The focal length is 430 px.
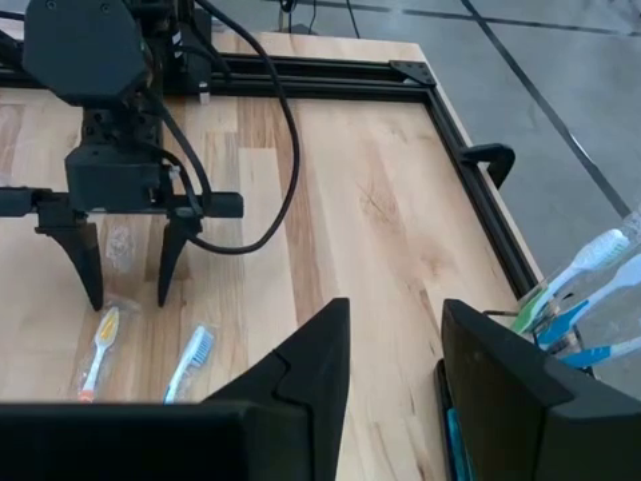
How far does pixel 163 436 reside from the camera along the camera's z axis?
0.036 metres

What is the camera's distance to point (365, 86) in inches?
24.15

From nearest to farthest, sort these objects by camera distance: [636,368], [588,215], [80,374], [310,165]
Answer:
[80,374] < [310,165] < [636,368] < [588,215]

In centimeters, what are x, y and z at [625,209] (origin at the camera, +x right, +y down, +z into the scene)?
(138.2, -14.3, 184.7)

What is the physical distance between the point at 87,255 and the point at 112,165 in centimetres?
9.5

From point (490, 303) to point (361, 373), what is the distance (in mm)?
157

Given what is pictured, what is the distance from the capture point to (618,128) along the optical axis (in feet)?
7.388

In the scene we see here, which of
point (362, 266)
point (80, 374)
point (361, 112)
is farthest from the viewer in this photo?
point (361, 112)

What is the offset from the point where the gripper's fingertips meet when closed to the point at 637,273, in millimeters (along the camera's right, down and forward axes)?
(164, 0, 127)

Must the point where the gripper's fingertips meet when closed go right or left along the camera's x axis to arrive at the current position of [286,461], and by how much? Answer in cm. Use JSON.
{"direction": "left", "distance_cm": 2.3}

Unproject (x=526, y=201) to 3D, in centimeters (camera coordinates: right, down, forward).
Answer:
(88.6, -16.9, 179.2)

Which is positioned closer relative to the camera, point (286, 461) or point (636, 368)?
point (286, 461)

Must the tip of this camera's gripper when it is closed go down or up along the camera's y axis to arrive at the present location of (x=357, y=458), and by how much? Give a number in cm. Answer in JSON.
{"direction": "down", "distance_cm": 14.6}

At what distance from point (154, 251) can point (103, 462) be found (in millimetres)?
407

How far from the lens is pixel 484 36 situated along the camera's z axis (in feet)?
8.896

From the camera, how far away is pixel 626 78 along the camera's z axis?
263.6cm

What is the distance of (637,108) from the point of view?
95.07 inches

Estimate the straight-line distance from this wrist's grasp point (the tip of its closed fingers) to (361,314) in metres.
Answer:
0.299

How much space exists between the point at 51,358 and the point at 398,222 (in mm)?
341

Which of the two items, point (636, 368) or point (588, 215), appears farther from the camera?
point (588, 215)

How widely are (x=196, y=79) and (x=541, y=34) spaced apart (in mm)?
3113

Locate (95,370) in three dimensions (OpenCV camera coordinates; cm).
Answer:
(-17.1, 9.9, 34.4)

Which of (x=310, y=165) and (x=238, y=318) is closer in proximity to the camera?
(x=238, y=318)

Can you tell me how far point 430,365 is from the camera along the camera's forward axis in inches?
14.88

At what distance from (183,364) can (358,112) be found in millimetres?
405

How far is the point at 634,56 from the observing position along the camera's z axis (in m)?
2.850

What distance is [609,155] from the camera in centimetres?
207.9
